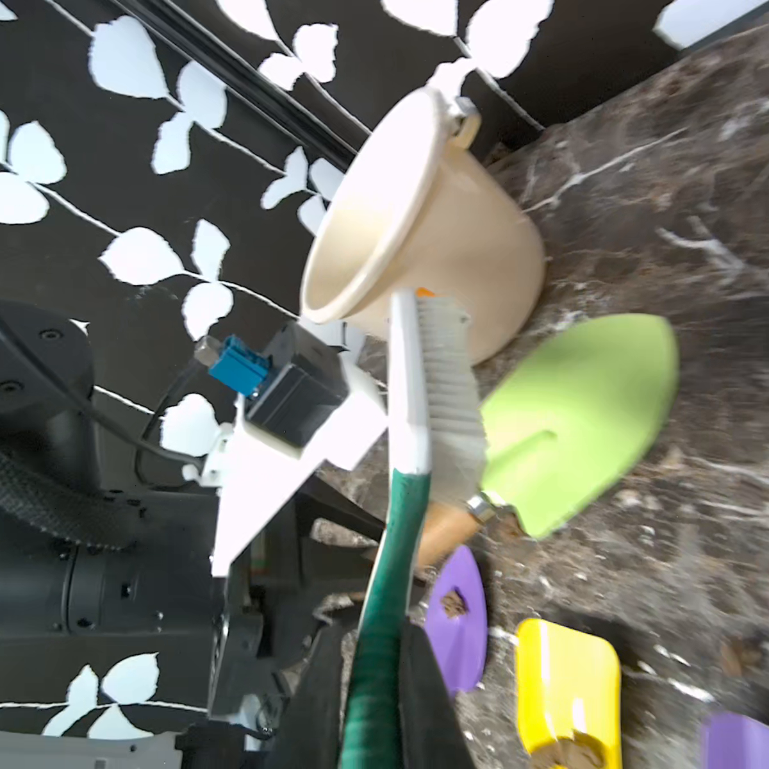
remaining gripper advance to the bucket seen at 421,225: 28.4 cm
horizontal and vertical end effector correction for the bucket seen at 421,225: right by 3.9 cm / up by 4.9 cm
